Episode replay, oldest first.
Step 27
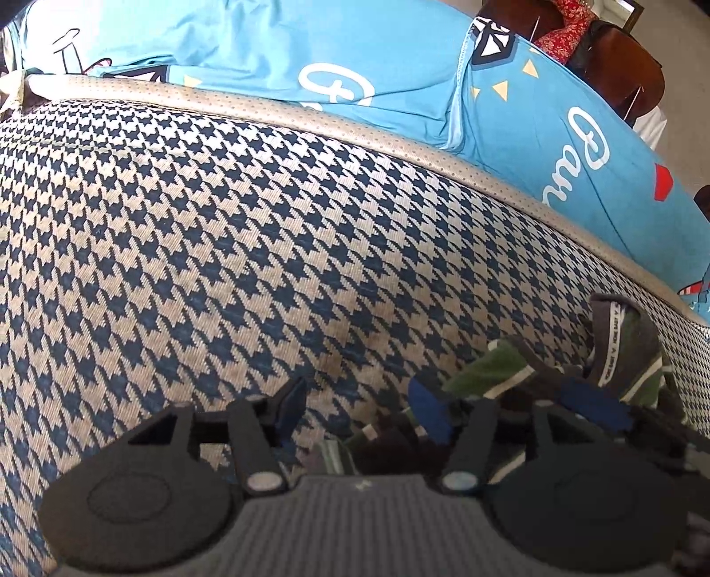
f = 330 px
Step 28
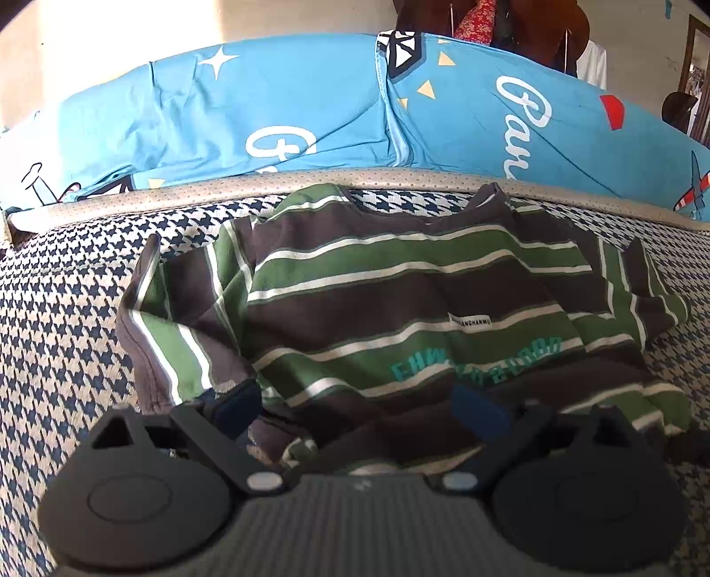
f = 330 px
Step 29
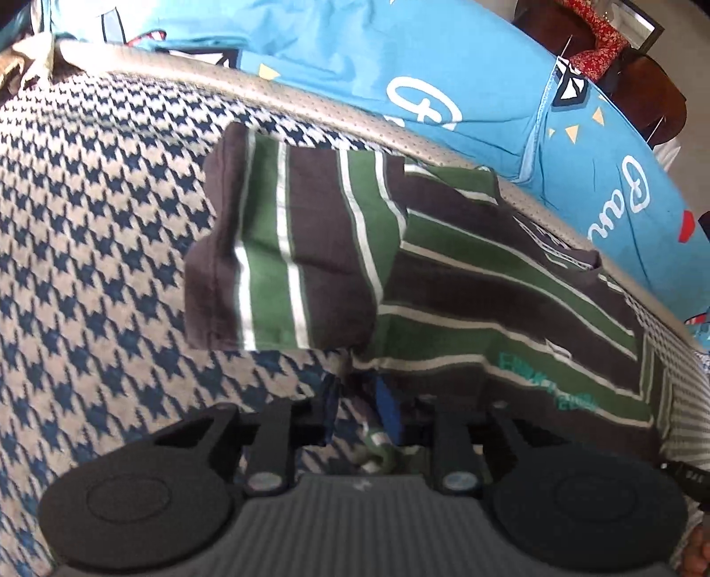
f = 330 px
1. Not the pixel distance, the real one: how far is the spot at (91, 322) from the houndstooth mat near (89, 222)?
2.7 inches.
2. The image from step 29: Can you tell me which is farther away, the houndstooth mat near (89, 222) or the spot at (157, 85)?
The spot at (157, 85).
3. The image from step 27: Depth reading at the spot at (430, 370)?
8.0 inches.
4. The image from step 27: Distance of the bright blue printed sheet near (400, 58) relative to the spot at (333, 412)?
12.7 inches.
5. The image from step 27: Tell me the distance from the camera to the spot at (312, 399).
6.9 inches.
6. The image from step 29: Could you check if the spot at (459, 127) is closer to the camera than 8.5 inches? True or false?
False.
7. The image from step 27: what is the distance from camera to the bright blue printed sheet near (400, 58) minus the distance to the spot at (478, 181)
-2.2 inches.
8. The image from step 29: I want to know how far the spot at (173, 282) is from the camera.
6.3 inches.
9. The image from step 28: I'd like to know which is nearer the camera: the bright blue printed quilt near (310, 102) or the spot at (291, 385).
The spot at (291, 385).
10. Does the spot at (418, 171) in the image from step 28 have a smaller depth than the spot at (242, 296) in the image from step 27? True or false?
False.
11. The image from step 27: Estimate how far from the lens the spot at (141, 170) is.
8.1 inches.
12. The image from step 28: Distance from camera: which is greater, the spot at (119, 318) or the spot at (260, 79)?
The spot at (260, 79).
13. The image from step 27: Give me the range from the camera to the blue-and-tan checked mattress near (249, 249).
8.1 inches.
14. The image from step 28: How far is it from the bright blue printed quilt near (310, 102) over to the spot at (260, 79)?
2.5 inches.
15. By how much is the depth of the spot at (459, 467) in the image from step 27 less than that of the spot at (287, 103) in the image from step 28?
9.5 inches.
